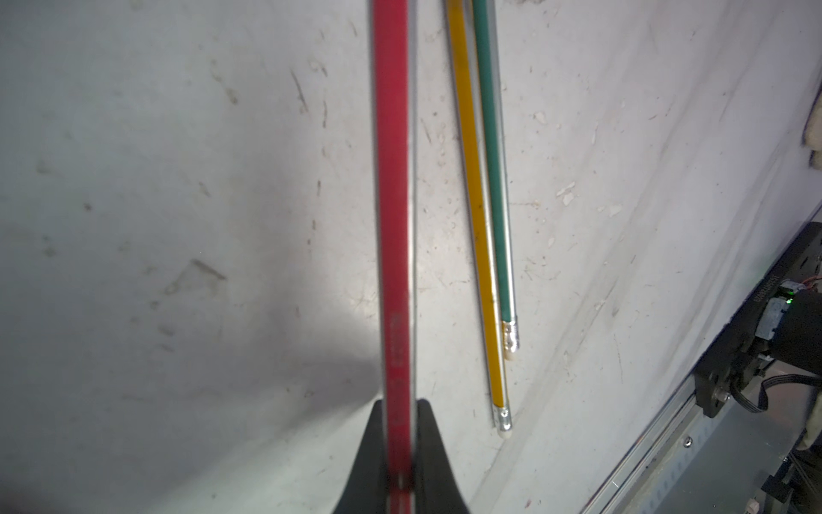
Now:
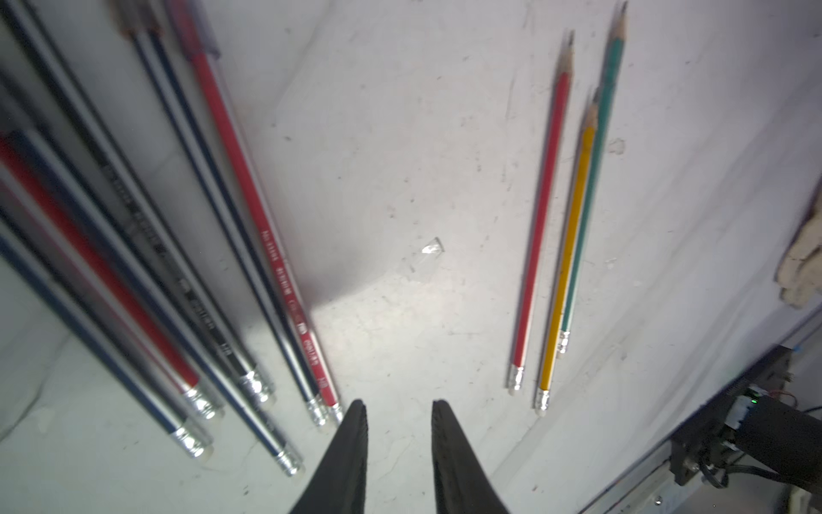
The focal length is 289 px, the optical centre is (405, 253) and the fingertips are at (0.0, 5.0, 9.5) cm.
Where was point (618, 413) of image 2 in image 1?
[620, 378]
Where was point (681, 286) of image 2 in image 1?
[679, 194]
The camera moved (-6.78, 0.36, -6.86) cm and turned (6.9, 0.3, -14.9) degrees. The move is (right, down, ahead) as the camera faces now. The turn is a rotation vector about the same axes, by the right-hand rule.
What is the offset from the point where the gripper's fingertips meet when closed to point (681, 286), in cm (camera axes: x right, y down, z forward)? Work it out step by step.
Match in image 1: (679, 194)
Lens distortion: small, but non-square pixels can throw off triangulation
Depth by eye ≈ 23.3 cm
Right of the camera ≈ 22.4 cm
Down from the camera ≈ 2.5 cm
Offset = (right, down, depth) - fingertips = (22.4, 2.5, 23.3) - (0.0, 5.0, 9.5) = (22.4, -2.5, 13.8) cm
Between the fingers? no
